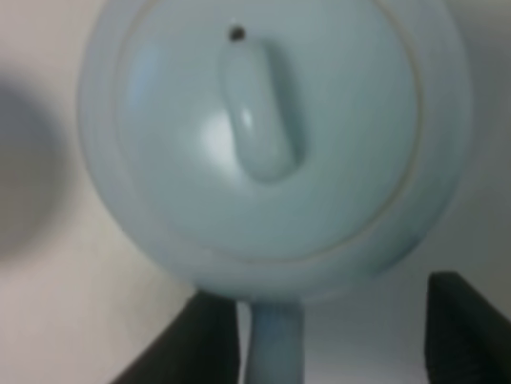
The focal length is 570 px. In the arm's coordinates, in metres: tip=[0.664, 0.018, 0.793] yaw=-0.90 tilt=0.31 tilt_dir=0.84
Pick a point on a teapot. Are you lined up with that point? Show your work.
Teapot: at (276, 108)
Spot straight below the gripper: (327, 257)
Offset right in the picture ≈ -0.006 m
Offset up in the picture ≈ 0.041 m
Picture right, in the arm's axes = (cos(yaw), sin(yaw)) = (cos(-0.90), sin(-0.90)) = (0.622, -0.783)
Picture up, in the arm's axes = (-sin(yaw), cos(yaw)) = (0.783, 0.622)
Move = offset right * picture right + offset up * picture up = -0.006 * (0.622, -0.783) + 0.041 * (0.783, 0.622) = (0.028, 0.030) m
Goal = tip + move = (0.664, 0.018) + (0.028, 0.030) = (0.692, 0.048) m
Distance to move = sqrt(0.028^2 + 0.030^2) = 0.041 m
Lined up (within 0.02 m)? 0.041 >= 0.02, so no
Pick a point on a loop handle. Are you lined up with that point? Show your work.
Loop handle: at (275, 346)
Spot straight below the gripper: (327, 257)
Offset right in the picture ≈ -0.008 m
Offset up in the picture ≈ -0.002 m
Picture right, in the arm's axes = (cos(yaw), sin(yaw)) = (cos(-0.90), sin(-0.90)) = (0.622, -0.783)
Picture up, in the arm's axes = (-sin(yaw), cos(yaw)) = (0.783, 0.622)
Move = offset right * picture right + offset up * picture up = -0.008 * (0.622, -0.783) + (-0.002) * (0.783, 0.622) = (-0.007, 0.005) m
Goal = tip + move = (0.664, 0.018) + (-0.007, 0.005) = (0.657, 0.023) m
Distance to move = sqrt((-0.007)^2 + 0.005^2) = 0.009 m
Lined up (within 0.02 m)? 0.009 < 0.02, so yes
